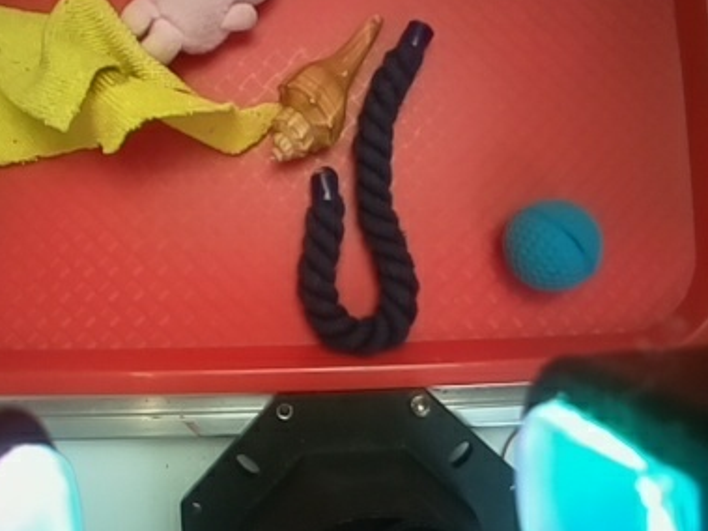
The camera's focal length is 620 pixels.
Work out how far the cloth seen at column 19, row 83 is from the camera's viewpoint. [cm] about 26.5 centimeters
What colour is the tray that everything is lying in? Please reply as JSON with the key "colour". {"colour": "red"}
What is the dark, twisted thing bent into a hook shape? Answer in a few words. A piece of rope.
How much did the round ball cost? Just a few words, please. Can't tell from the photo.
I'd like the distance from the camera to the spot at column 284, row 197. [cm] about 29.2 centimeters
